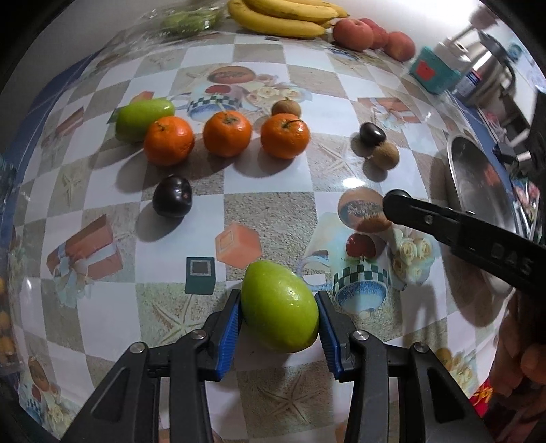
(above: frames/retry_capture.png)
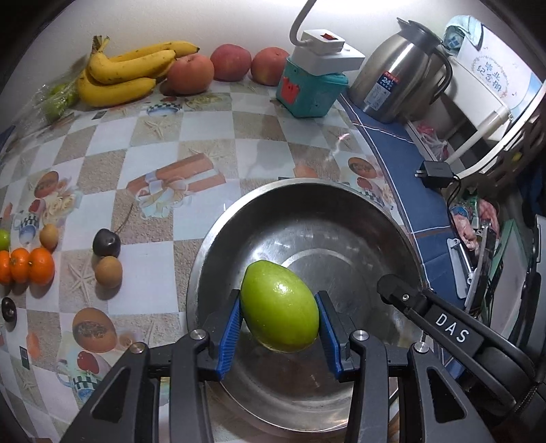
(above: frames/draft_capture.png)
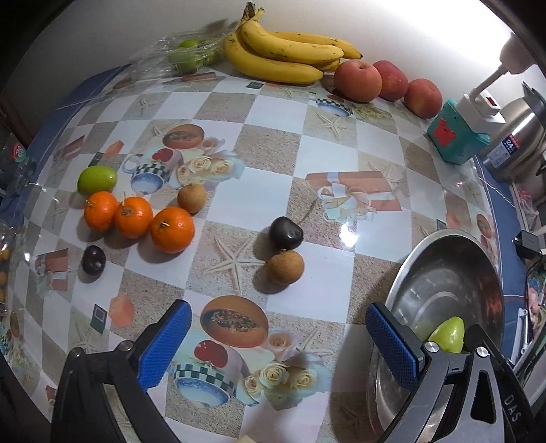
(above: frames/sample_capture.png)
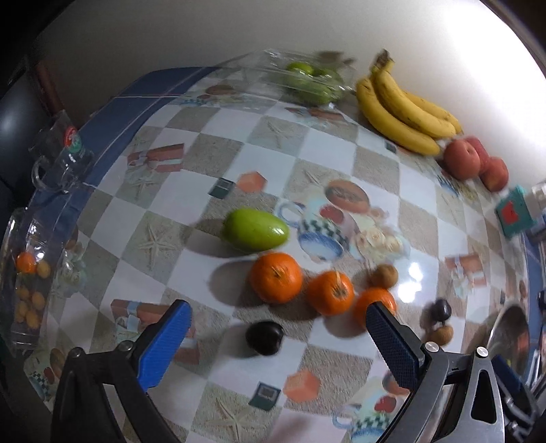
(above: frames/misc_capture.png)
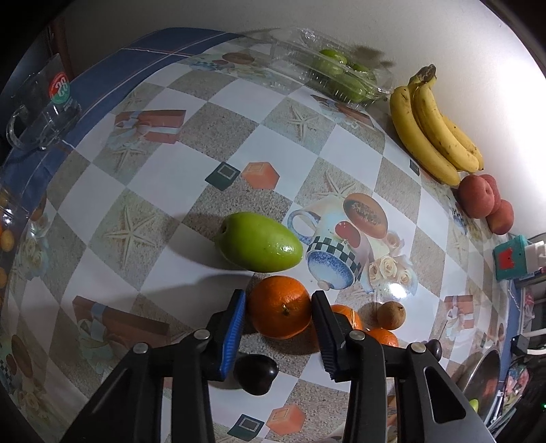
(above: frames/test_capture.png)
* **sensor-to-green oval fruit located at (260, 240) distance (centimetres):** 12.1
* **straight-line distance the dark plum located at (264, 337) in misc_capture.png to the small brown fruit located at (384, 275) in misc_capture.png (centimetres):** 11.3
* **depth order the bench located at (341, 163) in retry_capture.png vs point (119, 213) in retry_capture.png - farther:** bench located at (341, 163) in retry_capture.png
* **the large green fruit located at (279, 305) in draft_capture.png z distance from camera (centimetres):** 9.2
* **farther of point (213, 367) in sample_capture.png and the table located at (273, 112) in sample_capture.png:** table located at (273, 112) in sample_capture.png
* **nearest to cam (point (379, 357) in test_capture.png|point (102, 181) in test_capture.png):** point (379, 357) in test_capture.png
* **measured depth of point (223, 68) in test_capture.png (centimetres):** 20.7
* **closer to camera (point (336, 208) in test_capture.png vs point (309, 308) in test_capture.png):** point (309, 308) in test_capture.png
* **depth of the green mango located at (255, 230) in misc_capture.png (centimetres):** 16.0
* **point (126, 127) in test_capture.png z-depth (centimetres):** 15.6
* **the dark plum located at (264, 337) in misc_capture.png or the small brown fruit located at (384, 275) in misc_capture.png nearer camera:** dark plum
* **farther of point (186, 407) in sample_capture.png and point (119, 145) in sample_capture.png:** point (119, 145) in sample_capture.png
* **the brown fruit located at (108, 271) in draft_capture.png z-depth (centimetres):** 12.2
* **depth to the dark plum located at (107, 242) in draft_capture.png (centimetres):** 13.2
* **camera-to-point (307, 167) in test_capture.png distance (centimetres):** 18.4
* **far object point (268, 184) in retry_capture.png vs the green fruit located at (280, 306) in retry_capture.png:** point (268, 184) in retry_capture.png
